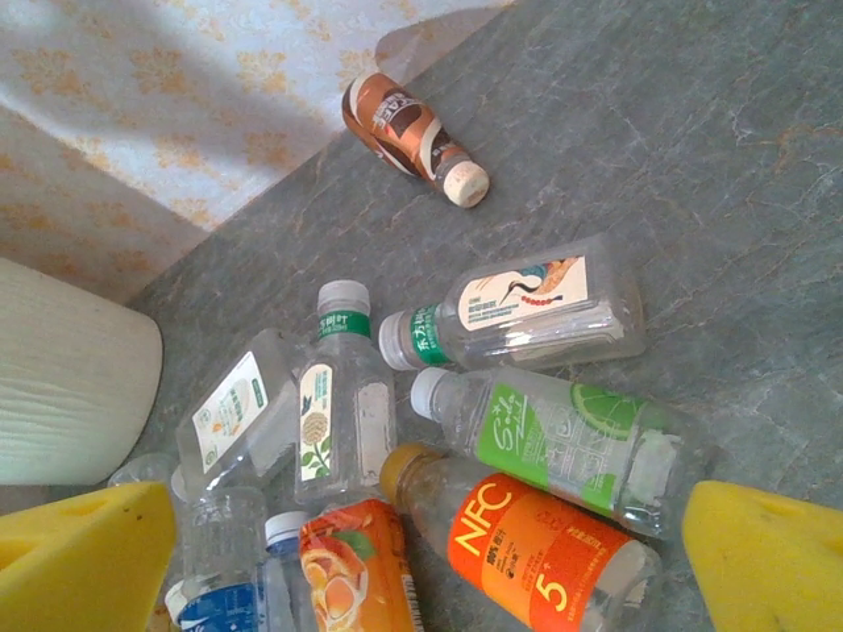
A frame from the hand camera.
Query: If a printed copy of the photo were rotated by 180 degrees once, where would the green-label bottle at (553, 441) be, left or right?
Result: left
Query: Answer false or true: in the wrist camera view, the gripper is to the left of the orange-label bottle at (540, 545).
Result: true
Query: Splitting the image down the middle and listing items per half, on which half's list, left or right, does the green-label bottle at (553, 441) appear?
Result: right
